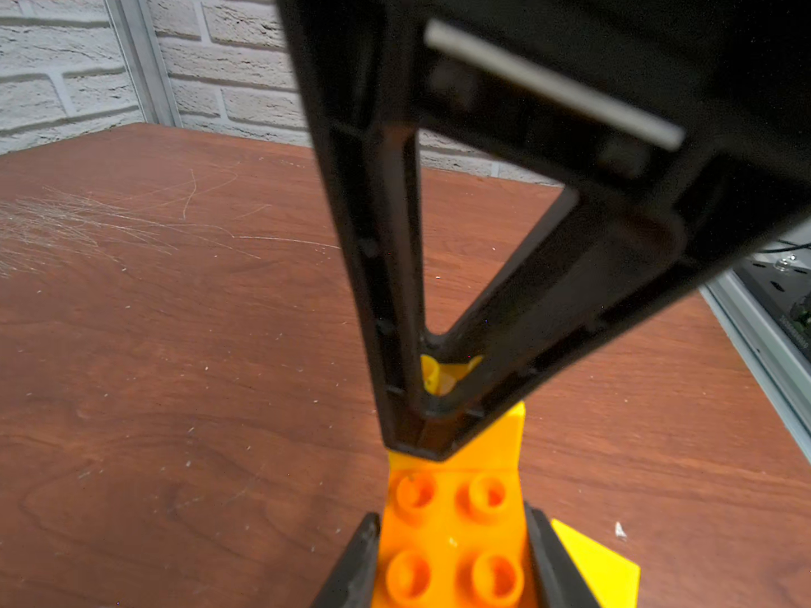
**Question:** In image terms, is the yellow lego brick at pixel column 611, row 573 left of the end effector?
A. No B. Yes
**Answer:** A

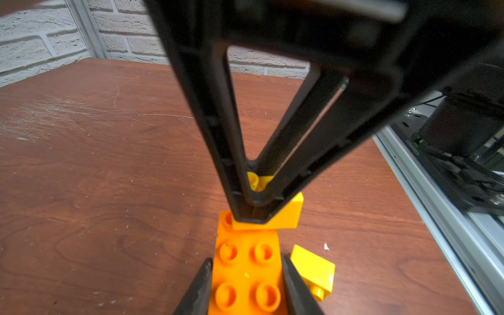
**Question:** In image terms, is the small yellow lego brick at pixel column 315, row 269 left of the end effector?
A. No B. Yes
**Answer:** A

